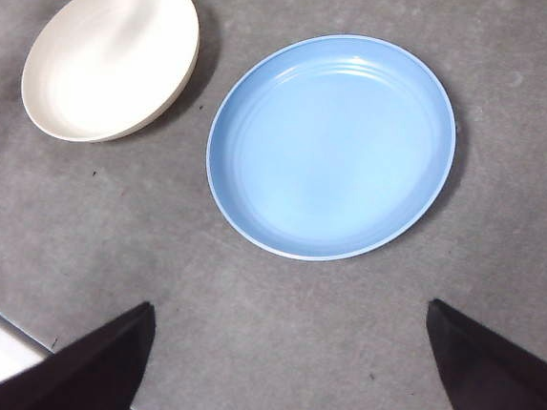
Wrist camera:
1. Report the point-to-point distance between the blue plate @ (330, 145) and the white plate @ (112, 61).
A straight line from the blue plate @ (330, 145) to the white plate @ (112, 61) would be 259 mm long.
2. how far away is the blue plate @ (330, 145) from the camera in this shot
The distance from the camera to the blue plate @ (330, 145) is 362 mm.
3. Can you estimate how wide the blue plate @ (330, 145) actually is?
The estimated width of the blue plate @ (330, 145) is 198 mm.
